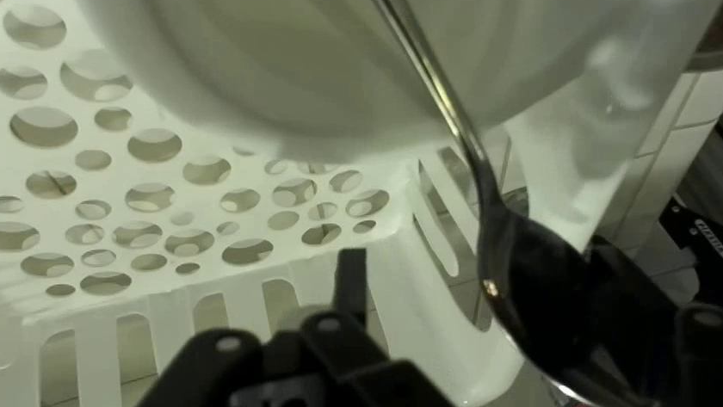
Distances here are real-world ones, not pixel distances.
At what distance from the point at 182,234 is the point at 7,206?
0.081 metres

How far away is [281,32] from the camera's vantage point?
5.68 inches

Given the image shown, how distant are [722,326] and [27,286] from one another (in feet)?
1.019

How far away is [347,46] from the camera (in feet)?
0.507

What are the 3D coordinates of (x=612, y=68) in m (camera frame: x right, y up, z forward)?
(0.059, 0.032, 0.148)

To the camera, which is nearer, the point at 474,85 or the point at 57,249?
the point at 474,85

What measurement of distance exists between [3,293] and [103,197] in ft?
0.277

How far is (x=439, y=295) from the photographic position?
344 millimetres

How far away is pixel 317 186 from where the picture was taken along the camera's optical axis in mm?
323

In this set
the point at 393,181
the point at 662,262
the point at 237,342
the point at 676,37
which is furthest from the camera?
the point at 662,262

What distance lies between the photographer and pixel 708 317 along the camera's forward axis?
12.2 centimetres

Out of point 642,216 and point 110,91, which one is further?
point 642,216

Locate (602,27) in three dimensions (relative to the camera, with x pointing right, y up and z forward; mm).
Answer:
(54, 39, 140)

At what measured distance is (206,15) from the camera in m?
0.121

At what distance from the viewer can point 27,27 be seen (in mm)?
212

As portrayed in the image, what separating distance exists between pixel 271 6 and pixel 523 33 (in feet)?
0.195

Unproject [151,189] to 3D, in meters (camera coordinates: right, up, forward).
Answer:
(-0.097, 0.006, 0.293)

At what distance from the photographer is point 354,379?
0.320 feet

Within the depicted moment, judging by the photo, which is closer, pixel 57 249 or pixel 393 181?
pixel 57 249

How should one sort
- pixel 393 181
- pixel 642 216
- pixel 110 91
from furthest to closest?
pixel 642 216
pixel 393 181
pixel 110 91

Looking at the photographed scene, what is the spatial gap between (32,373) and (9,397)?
1.5 centimetres

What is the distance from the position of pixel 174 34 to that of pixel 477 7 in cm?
7.8

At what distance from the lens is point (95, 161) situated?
10.55 inches
